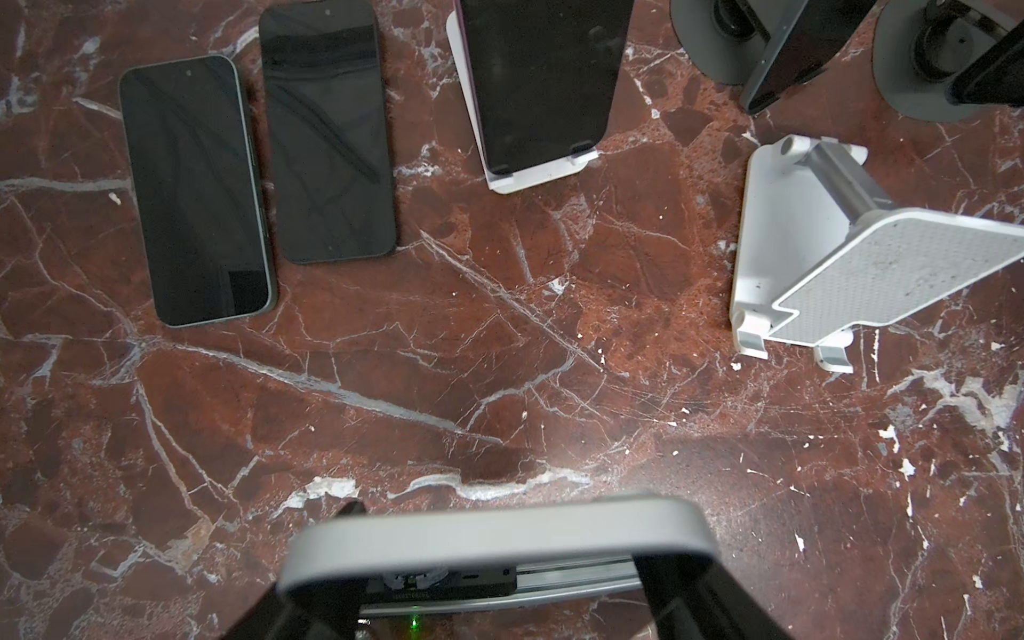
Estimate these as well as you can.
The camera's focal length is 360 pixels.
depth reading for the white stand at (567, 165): 8.7 inches
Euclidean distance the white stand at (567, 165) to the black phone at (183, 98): 9.2 inches
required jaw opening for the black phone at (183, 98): 2.9 inches
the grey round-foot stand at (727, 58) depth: 9.0 inches
